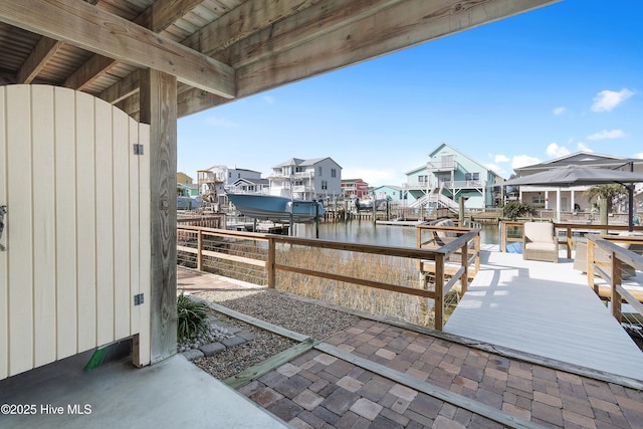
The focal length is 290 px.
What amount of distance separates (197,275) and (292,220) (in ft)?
44.9

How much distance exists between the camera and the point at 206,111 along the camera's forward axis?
3.12 m

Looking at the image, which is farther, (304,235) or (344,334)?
(304,235)

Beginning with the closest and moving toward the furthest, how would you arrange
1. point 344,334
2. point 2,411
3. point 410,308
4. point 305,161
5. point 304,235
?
1. point 2,411
2. point 344,334
3. point 410,308
4. point 304,235
5. point 305,161

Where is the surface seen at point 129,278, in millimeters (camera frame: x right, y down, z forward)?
(-1355, 453, 2023)

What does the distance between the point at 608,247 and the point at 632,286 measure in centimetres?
240

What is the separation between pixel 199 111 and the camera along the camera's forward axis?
3.14 metres

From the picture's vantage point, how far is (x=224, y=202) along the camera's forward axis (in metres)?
40.9

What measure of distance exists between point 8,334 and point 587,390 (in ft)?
11.9

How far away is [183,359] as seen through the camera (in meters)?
2.29

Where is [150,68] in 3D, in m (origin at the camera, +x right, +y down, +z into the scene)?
(-1.24, -1.06, 2.09)

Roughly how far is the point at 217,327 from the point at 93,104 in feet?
7.25

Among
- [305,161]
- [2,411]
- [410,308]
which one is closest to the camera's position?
[2,411]

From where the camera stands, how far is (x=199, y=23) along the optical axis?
2227 mm

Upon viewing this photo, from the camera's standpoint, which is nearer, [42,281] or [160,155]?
[42,281]

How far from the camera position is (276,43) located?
220 centimetres

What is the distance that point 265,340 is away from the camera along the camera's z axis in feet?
9.12

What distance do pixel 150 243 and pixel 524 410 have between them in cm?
278

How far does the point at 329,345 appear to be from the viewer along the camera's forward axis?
2.65 metres

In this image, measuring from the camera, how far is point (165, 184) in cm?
221

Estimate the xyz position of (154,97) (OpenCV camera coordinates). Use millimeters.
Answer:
(-1236, -861, 2123)

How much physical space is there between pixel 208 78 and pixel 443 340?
3.26 m

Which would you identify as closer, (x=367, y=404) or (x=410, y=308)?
(x=367, y=404)
